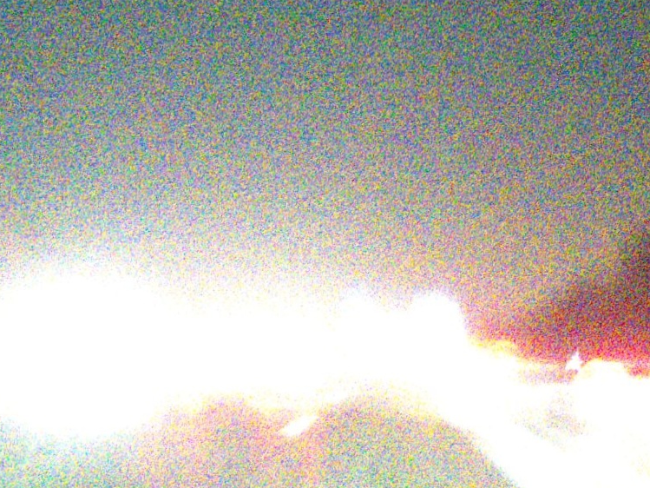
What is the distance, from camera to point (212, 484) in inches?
579

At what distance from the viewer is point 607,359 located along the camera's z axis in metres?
24.0

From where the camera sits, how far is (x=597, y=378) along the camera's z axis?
24.1m

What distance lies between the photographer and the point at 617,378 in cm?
2356

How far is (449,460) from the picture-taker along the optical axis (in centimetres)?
1885
